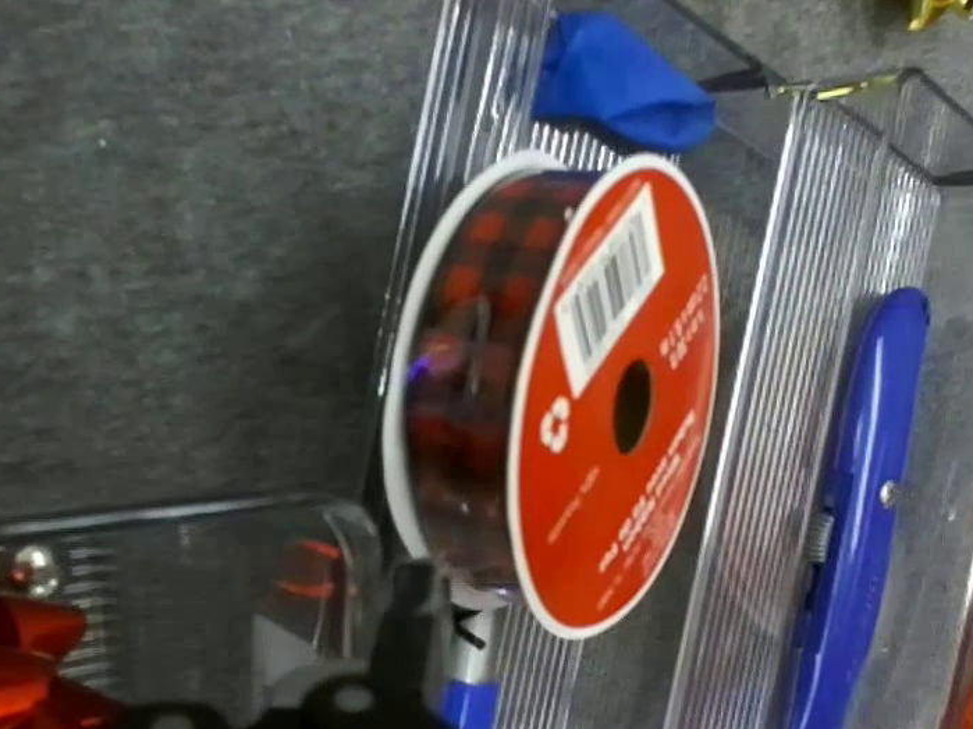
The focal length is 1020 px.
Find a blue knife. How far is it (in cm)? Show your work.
Pixel: (870, 436)
Opposite edges: (812, 532), (890, 546)
Span in the image = √((890 − 812)² + (546 − 532)²) = 79 px
Physical span ≈ 2.7 cm
Distance from the camera = focal length × physical span / span in the image = 1020 × 2.7 / 79 = 34.9 cm
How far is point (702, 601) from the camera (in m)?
0.317
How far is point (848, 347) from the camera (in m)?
0.352
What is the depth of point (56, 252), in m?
0.180
